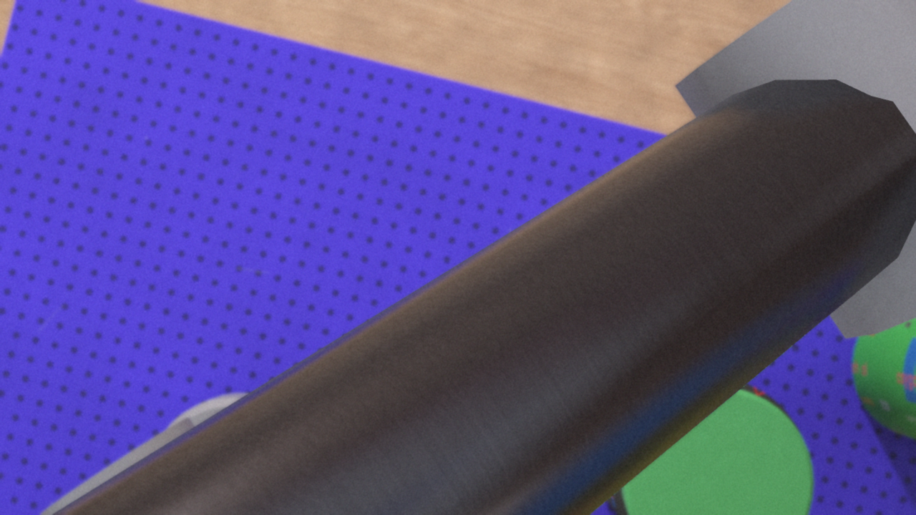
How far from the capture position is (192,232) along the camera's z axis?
653 millimetres

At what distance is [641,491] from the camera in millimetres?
541

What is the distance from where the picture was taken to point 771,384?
65.0 centimetres

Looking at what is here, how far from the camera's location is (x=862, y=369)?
62.7 cm

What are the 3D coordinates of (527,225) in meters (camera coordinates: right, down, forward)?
(0.013, -0.006, 0.234)

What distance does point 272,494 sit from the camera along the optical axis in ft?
0.58

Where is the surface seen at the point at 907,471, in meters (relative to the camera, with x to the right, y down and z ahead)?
(0.232, 0.110, 0.648)

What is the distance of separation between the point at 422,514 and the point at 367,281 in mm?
471

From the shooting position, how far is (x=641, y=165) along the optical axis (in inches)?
9.50

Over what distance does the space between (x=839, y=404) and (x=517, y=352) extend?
0.49m

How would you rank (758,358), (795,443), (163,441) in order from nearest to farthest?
(758,358)
(163,441)
(795,443)

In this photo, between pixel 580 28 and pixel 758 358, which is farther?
pixel 580 28

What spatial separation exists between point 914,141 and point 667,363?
0.278 feet

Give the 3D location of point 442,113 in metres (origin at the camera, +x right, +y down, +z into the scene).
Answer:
(-0.008, -0.075, 0.654)

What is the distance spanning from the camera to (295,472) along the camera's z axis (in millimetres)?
179

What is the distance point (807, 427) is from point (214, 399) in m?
0.30

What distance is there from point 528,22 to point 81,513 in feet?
4.84

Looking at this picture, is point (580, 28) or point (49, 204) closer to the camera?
point (49, 204)

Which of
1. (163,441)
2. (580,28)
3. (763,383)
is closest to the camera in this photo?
(163,441)

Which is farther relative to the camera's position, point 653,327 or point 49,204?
point 49,204

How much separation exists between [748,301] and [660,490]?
0.33 metres

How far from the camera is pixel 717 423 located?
0.54 metres

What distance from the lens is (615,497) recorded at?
560mm
